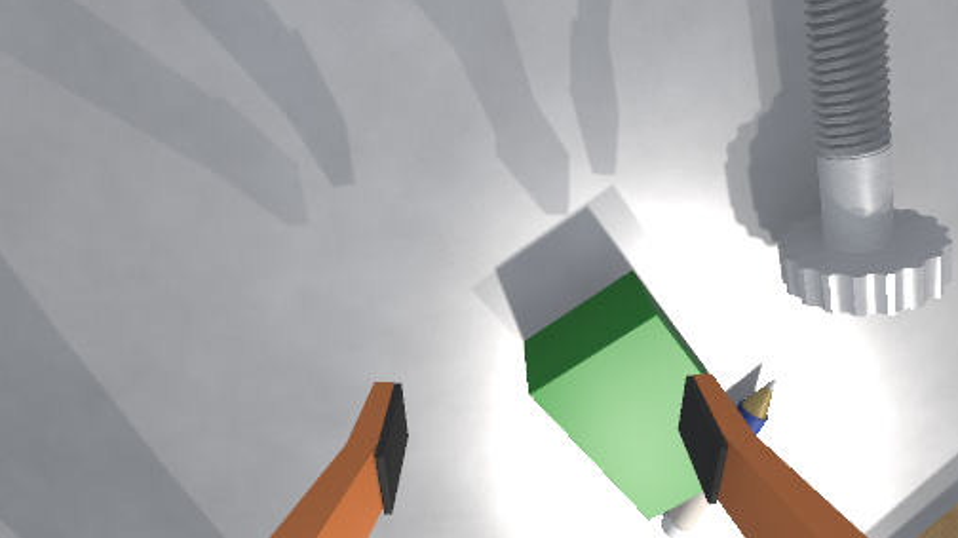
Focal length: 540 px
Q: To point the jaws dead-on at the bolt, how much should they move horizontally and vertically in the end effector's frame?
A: right: 3.7 inches, up: 2.4 inches
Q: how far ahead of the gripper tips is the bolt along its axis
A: roughly 1.1 inches
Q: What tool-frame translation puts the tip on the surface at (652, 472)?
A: right: 1.7 inches, down: 2.2 inches, forward: 1.0 inches
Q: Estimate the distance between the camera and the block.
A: roughly 7.3 inches
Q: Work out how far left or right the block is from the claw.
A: right: 1.1 inches
